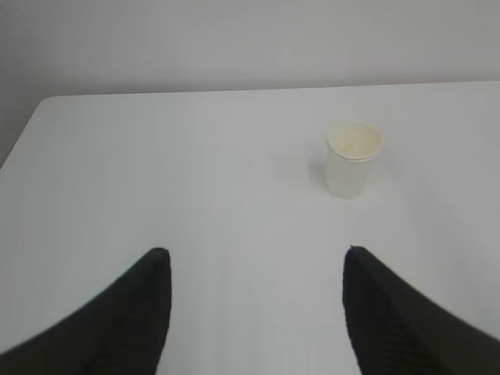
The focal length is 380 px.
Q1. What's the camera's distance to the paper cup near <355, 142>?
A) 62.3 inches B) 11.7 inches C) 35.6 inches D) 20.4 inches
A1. D

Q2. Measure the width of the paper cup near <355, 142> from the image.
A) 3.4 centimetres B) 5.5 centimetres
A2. B

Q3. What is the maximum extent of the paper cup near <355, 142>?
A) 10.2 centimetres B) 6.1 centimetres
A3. A

